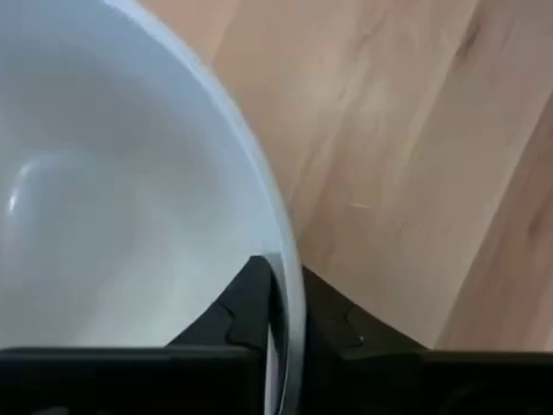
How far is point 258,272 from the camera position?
92 mm

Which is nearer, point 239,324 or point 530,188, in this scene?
point 239,324

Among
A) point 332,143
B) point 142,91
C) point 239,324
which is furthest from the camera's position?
point 332,143

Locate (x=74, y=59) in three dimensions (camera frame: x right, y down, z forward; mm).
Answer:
(-65, -48, 115)

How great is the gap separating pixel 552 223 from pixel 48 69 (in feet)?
0.674

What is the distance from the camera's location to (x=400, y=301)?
0.161 metres

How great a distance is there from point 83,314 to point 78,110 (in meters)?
0.081

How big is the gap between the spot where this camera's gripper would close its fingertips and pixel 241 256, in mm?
18

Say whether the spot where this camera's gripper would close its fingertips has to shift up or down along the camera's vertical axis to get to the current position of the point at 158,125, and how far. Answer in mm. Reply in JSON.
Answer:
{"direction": "up", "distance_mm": 48}

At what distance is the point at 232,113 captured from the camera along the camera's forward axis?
0.347ft

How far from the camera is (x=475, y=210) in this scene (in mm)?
163

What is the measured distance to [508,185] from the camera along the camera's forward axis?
0.537 ft

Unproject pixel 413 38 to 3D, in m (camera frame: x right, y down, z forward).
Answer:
(0.055, -0.069, 0.156)

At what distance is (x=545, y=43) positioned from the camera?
0.163m

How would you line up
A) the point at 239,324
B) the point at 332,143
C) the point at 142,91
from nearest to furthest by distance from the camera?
the point at 239,324
the point at 142,91
the point at 332,143

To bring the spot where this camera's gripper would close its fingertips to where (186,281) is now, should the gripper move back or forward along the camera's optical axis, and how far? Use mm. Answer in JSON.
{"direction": "forward", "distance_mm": 31}

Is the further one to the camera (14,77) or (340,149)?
(340,149)

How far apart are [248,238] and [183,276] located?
40 millimetres

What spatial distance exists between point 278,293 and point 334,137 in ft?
0.275

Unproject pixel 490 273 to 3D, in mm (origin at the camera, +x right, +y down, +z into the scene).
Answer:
(90, 28, 165)

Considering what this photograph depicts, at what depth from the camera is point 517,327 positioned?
16.7 centimetres

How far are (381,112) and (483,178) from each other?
5.1 centimetres

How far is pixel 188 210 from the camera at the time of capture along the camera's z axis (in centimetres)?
13.6

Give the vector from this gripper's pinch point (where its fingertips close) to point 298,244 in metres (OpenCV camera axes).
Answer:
(0.008, -0.005, 0.045)

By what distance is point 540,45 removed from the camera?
16.2 centimetres

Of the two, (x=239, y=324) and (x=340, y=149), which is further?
(x=340, y=149)

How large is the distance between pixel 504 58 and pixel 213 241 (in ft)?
0.460
